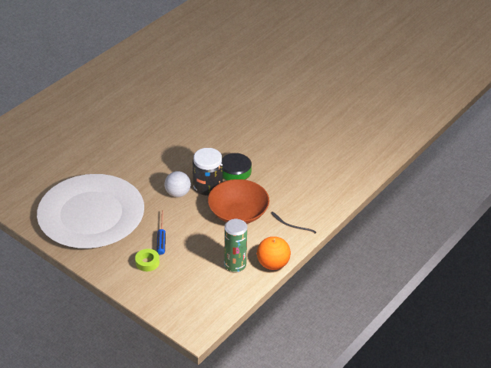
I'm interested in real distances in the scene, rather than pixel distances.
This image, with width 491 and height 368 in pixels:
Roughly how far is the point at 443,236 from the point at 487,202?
145.1 cm

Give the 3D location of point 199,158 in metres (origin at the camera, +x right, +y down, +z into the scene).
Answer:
(-0.115, -0.065, 2.508)

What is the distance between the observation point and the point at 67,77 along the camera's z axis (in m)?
2.925

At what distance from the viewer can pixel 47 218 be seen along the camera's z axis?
8.112ft

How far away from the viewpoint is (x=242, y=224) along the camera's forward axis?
7.537 feet

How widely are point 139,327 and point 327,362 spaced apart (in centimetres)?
63.5

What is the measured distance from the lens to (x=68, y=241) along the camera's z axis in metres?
2.416

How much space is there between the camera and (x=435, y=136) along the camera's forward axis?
276.7 cm

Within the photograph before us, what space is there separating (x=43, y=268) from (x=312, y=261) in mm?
956

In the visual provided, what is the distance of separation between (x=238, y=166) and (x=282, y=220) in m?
0.203

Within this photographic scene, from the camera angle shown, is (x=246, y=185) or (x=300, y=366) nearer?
(x=246, y=185)

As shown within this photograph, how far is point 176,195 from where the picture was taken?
2.526 m

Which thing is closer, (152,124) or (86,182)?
(86,182)

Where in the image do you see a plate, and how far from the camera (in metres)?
(90,211), 2.506 metres

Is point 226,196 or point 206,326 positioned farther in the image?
point 226,196

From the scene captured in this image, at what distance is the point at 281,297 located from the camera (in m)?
3.425

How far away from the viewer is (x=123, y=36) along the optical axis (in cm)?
457.2

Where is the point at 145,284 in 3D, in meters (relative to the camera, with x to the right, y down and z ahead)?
(-0.235, 0.237, 2.333)
